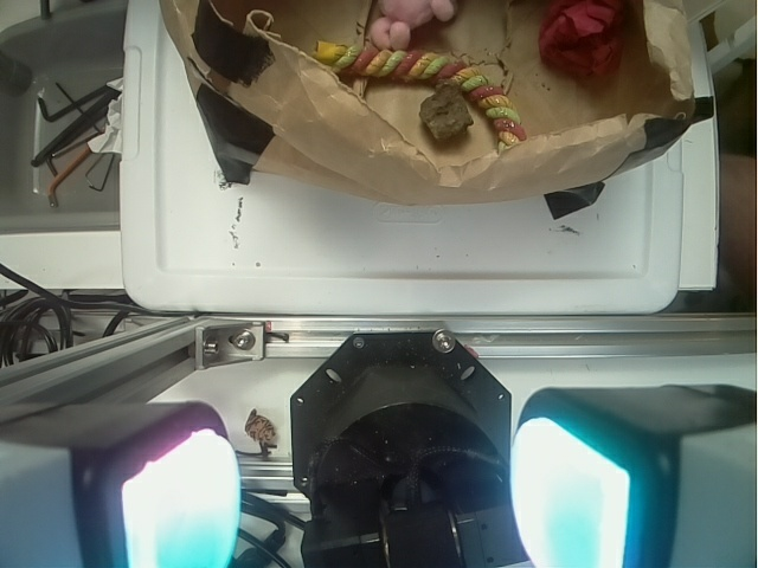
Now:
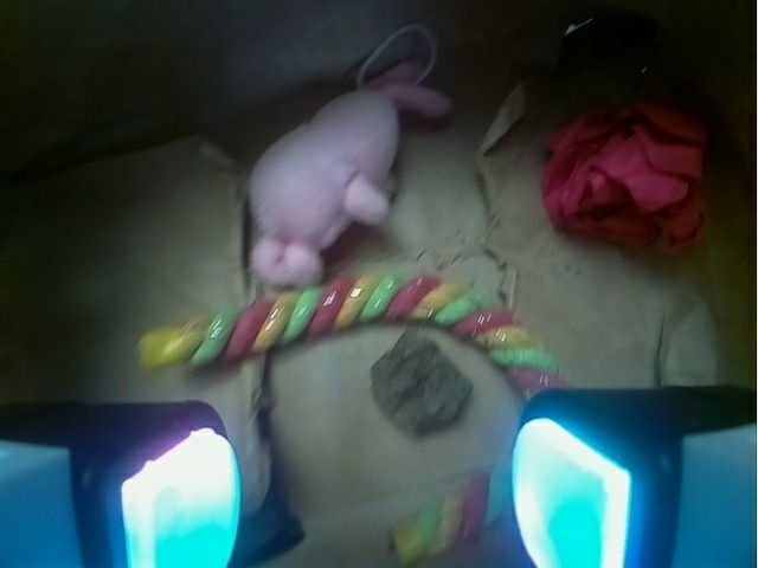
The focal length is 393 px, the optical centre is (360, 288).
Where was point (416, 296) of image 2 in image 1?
[455, 68]
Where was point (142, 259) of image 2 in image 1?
[307, 17]
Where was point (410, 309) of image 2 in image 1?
[450, 75]
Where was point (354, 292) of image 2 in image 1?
[423, 58]
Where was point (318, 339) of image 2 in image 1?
[396, 82]
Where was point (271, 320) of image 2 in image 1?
[377, 57]
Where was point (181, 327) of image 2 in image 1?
[336, 43]
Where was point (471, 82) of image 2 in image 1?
out of view
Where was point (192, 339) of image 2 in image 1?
[340, 50]
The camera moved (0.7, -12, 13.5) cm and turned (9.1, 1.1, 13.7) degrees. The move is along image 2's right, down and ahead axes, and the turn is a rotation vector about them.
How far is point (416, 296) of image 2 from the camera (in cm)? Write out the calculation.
Match in image 1: (455, 68)
Lens distortion: small
With the camera's turn undone = (455, 68) rotated by (-9.1, -1.1, -13.7) degrees = (397, 130)
Disparity in y = 130 − 296 = -166 px
Pixels from centre = 130 − 288 = -158 px
Depth = (focal length × move down − pixels from centre × move ahead) ÷ disparity = (393 × (-12) − (-158) × 13.5) ÷ (-166) = (-4716 − (-2133)) ÷ (-166) = -2583 ÷ (-166) = 15.6 cm
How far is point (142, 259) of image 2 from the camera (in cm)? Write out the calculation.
Match in image 1: (307, 17)
Lens distortion: too large to triangulate
Depth by eye ≈ 15.5 cm
